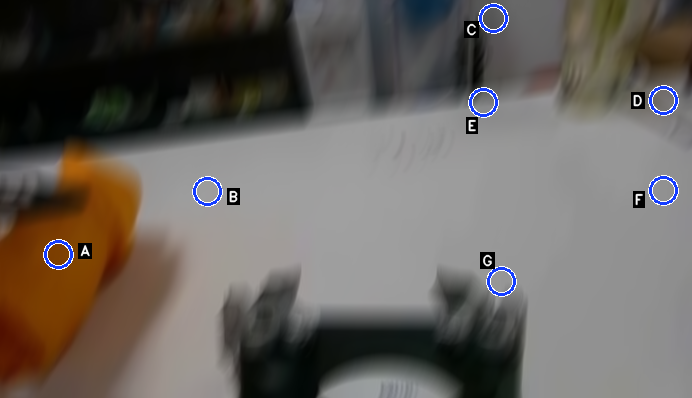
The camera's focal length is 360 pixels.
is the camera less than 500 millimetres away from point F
yep

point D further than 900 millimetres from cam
nope

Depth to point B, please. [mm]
489

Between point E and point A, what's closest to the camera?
point A

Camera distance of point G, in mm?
294

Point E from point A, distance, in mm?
594

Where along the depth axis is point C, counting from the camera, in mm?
1732

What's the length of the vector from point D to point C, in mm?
1468

